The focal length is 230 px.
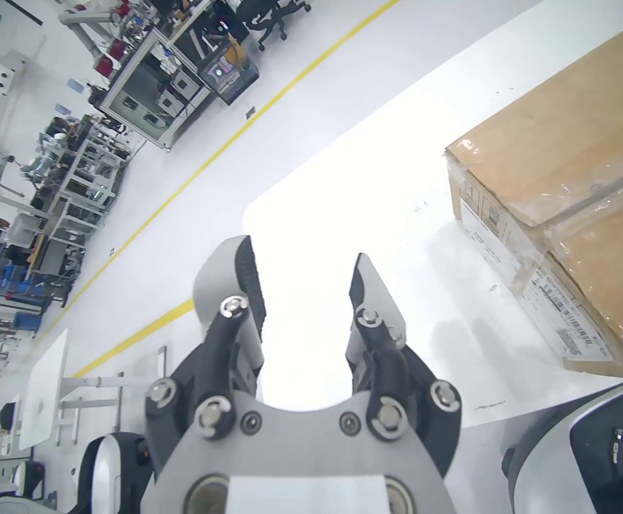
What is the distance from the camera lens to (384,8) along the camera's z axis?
5.318 ft

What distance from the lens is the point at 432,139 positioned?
0.422 meters

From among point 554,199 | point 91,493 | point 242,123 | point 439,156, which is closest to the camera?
point 554,199

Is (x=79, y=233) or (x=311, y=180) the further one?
(x=79, y=233)

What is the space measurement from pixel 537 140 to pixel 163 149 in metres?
4.174

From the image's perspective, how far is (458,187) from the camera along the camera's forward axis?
0.852ft

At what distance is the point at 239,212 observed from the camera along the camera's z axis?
1763 millimetres

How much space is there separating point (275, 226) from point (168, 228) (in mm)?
2258

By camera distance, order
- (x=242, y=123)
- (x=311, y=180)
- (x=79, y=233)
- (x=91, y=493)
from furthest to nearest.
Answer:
(x=79, y=233) → (x=242, y=123) → (x=91, y=493) → (x=311, y=180)

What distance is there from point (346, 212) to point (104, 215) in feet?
17.326

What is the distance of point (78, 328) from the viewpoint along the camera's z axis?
3.040 metres

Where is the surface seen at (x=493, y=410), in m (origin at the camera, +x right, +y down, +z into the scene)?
(0.231, 0.184, 0.266)

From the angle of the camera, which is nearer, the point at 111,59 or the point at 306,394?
the point at 306,394

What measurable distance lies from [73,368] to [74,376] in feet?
0.468

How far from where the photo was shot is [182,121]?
2.889 metres

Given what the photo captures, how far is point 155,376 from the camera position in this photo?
5.554ft

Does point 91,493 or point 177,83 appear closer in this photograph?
point 91,493

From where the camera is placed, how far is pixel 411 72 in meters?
1.287

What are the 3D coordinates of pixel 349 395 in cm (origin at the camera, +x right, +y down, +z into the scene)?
(7.3, 21.8, 36.7)

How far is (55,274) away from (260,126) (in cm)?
478.5

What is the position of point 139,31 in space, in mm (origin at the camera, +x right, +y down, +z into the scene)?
(-1889, -2610, 2401)

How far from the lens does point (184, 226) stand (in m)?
2.205

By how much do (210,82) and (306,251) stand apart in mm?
2775
